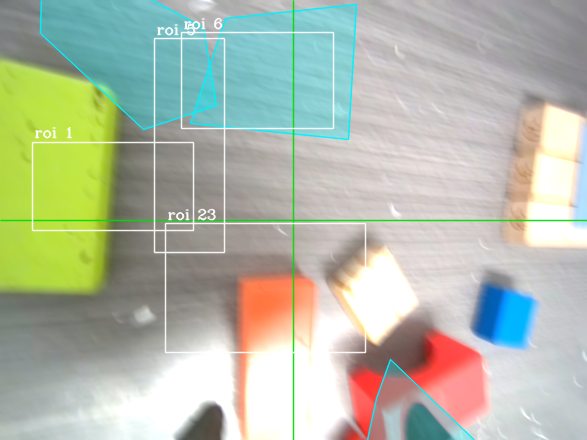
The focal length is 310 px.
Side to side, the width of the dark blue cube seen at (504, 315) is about 3.1 cm.
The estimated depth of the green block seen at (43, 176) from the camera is 9.0 cm.
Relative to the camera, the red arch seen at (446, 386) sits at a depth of 14.4 cm.
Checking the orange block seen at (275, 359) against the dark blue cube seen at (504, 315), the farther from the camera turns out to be the dark blue cube.
